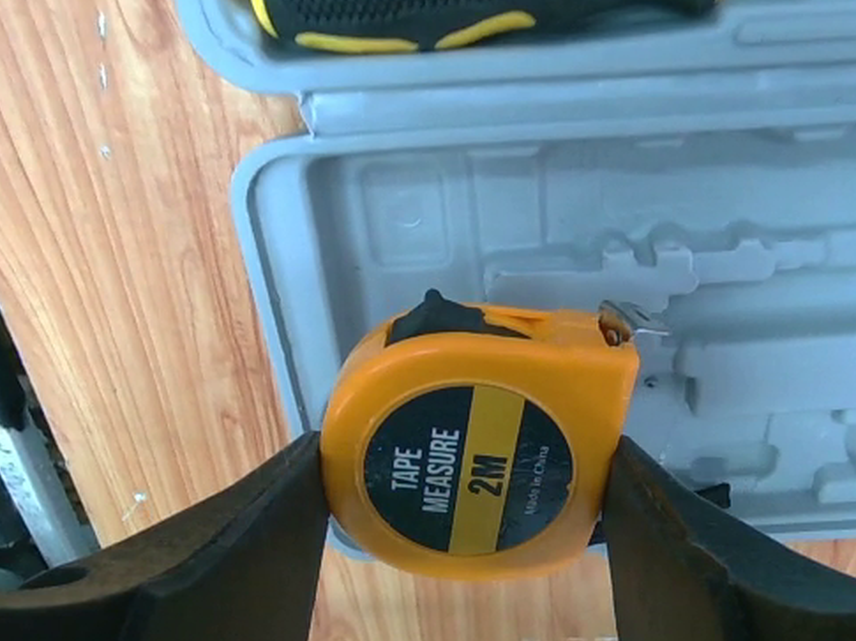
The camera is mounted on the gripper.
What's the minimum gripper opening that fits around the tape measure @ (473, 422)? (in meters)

Something like 0.054 meters.

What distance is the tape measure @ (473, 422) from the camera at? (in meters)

Around 0.125 meters.

